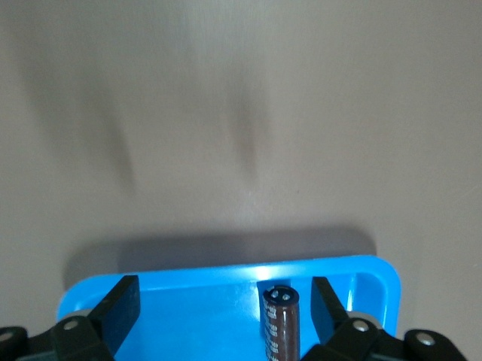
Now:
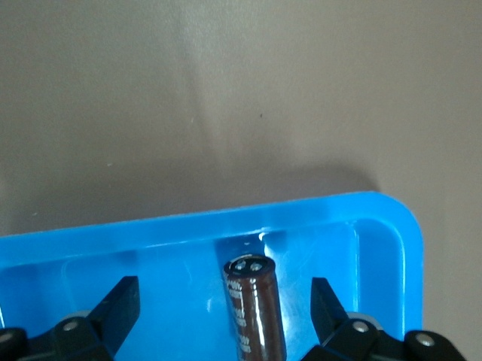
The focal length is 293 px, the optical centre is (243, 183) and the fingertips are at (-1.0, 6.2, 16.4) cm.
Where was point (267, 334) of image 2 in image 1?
[290, 342]
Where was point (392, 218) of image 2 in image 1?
[380, 273]
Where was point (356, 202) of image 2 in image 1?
[358, 262]
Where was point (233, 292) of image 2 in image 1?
[270, 313]
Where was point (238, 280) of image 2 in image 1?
[274, 306]
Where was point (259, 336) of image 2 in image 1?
[284, 343]
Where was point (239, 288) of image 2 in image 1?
[275, 312]
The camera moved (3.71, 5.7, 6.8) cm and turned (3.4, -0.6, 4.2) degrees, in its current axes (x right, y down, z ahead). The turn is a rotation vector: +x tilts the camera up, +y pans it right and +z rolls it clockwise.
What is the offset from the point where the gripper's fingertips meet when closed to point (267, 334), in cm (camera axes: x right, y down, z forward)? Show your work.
In image 1: (290, 342)
Lens distortion: small
Corrected for the turn = (290, 342) rotated by (-3.4, 0.6, -4.2) degrees = (307, 361)
Disparity in x = 307 - 267 = 40 px
Pixels from centre = 307 - 243 = 64 px
Depth = (focal length × move right - pixels from centre × move ahead) / disparity = (293 × 3.71 - 64 × 6.8) / 40 = (1087.03 - 435.2) / 40 = 651.83 / 40 = 16.3 cm
Right of the camera = (x - centre x) × depth / focal length = (267 - 243) × 16.3 / 293 = 1.3 cm
Down from the camera = (y - centre y) × depth / focal length = (334 - 183) × 16.3 / 293 = 8.4 cm
From the fingertips = (right, down, depth) - fingertips = (1.3, 8.4, 16.3) - (-1.0, 6.2, 16.4) = (2.3, 2.2, -0.1) cm
Between the fingers? no
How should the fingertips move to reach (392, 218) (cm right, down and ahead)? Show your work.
In image 1: (380, 273)
Lens distortion: small
Corrected for the turn = (380, 273) rotated by (-3.4, 0.6, -4.2) degrees = (393, 282)
Disparity in y = 282 - 218 = 64 px
Pixels from centre = 282 - 183 = 99 px
Depth = (focal length × move down - pixels from centre × move ahead) / disparity = (293 × 5.7 - 99 × 6.8) / 64 = (1670.1 - 673.2) / 64 = 996.9 / 64 = 15.6 cm
Right of the camera = (x - centre x) × depth / focal length = (392 - 243) × 15.6 / 293 = 7.9 cm
Down from the camera = (y - centre y) × depth / focal length = (218 - 183) × 15.6 / 293 = 1.9 cm
From the fingertips = (right, down, depth) - fingertips = (7.9, 1.9, 15.6) - (-1.0, 6.2, 16.4) = (8.9, -4.3, -0.8) cm
Between the fingers? no
